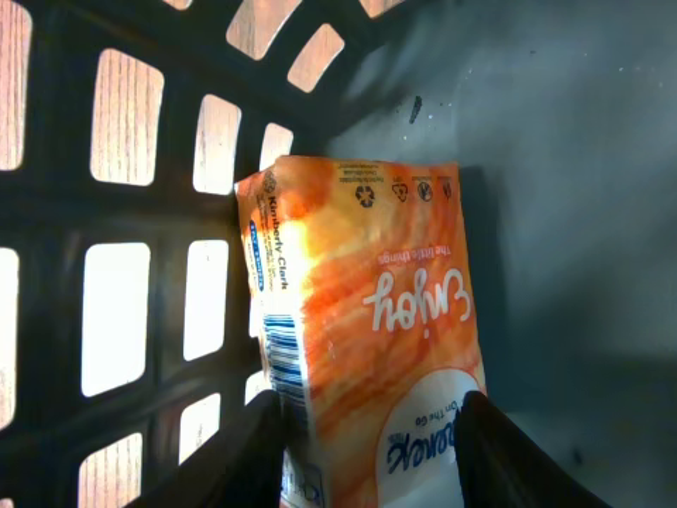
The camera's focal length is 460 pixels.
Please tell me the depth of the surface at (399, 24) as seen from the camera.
About 12.0 cm.
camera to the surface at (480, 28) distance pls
Around 11.6 cm.
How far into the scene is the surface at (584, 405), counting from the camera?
The surface at (584, 405) sits about 12.0 cm away.
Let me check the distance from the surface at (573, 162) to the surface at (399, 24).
5.8 cm
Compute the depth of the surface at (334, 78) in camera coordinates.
The surface at (334, 78) sits about 12.5 cm away.
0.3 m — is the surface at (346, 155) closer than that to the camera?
Yes.
